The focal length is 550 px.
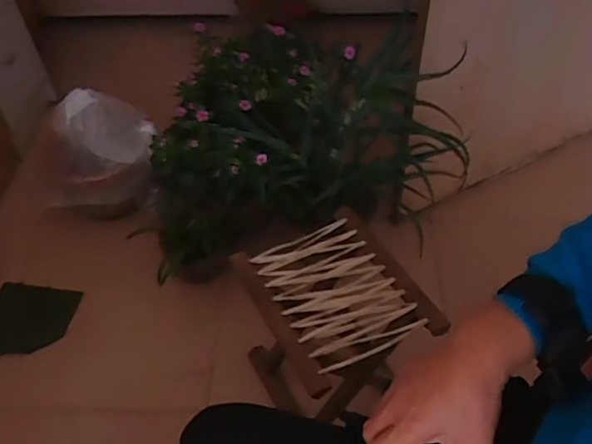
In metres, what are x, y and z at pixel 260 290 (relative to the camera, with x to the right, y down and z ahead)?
(-0.068, 0.132, 1.054)

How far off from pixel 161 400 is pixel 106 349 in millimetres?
198

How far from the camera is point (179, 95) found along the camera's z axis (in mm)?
1493

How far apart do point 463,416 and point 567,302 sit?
12.1cm

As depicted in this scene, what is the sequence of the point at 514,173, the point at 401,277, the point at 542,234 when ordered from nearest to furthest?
1. the point at 401,277
2. the point at 514,173
3. the point at 542,234

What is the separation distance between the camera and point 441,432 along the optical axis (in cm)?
43.2

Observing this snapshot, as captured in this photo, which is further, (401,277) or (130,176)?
(130,176)

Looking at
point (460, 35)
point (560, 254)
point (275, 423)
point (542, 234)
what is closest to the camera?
point (560, 254)

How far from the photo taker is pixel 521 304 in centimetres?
43.9

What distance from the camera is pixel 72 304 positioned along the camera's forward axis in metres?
1.58

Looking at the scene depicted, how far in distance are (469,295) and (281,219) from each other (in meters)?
0.87

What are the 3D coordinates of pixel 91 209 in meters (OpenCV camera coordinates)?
(-0.579, -0.037, 1.557)

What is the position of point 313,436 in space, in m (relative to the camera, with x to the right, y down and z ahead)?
(0.017, 0.208, 0.534)

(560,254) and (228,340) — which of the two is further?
(228,340)

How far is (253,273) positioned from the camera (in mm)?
1081

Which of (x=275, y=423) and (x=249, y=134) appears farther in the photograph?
(x=249, y=134)

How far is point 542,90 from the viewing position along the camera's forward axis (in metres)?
1.57

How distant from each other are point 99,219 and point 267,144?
61.5 centimetres

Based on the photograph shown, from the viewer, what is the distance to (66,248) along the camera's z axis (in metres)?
1.59

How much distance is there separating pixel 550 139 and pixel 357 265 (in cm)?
102.2

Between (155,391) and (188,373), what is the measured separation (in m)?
0.09

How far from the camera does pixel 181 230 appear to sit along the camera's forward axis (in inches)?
58.19

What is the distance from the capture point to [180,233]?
1475 mm
